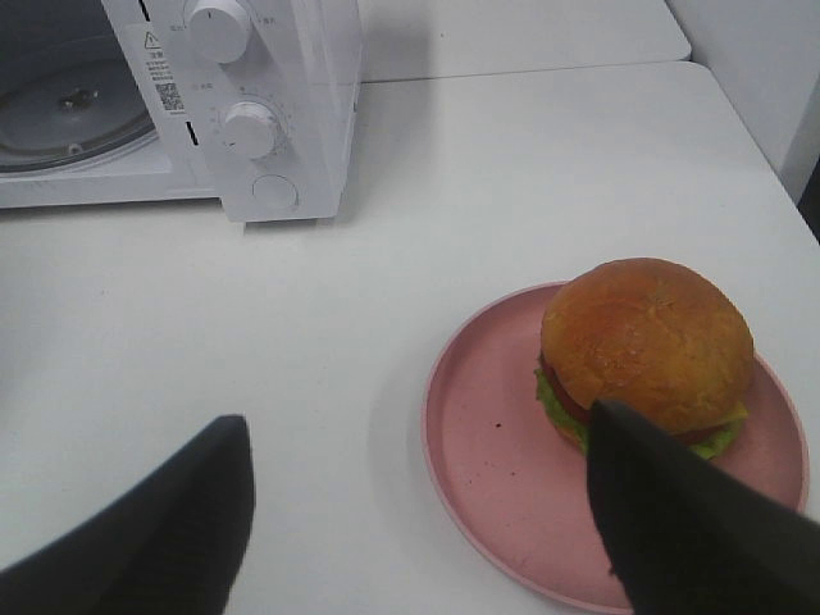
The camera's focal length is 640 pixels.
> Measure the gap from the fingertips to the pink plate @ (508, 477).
270 millimetres
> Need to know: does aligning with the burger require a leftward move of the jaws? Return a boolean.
False
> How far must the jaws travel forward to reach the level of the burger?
184 millimetres
